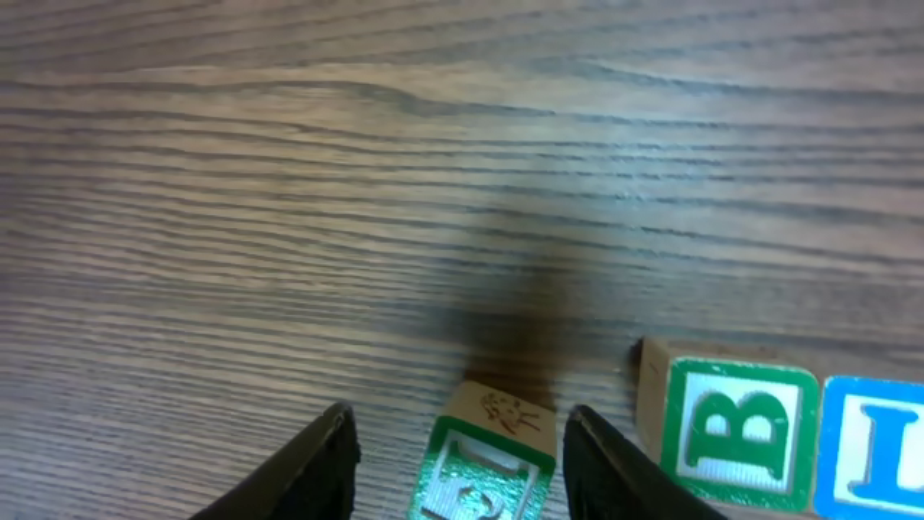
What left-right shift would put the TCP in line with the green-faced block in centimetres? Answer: Right 0.6 cm
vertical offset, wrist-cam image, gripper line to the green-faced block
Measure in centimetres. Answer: Down 1.4 cm
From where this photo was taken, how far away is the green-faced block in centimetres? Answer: About 10.2 cm
